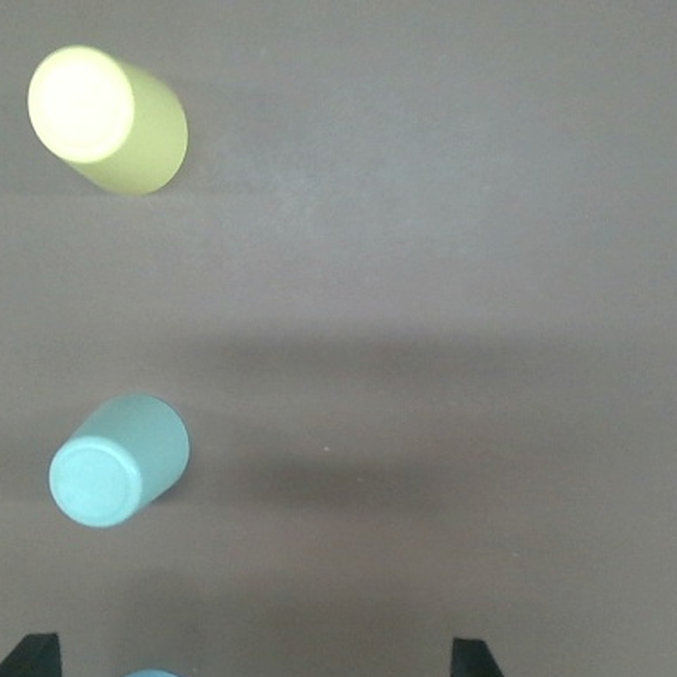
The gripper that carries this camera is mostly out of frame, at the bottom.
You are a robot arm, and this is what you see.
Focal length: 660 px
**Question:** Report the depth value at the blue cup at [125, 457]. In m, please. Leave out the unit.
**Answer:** 0.378

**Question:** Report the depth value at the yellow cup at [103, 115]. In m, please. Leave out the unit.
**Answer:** 0.337

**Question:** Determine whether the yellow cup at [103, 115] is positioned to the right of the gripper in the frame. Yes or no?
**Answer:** no

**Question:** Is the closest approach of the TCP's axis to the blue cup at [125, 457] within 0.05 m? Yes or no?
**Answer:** no

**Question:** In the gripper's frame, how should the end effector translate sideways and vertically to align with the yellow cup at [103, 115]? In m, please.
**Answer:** left by 0.092, then up by 0.191

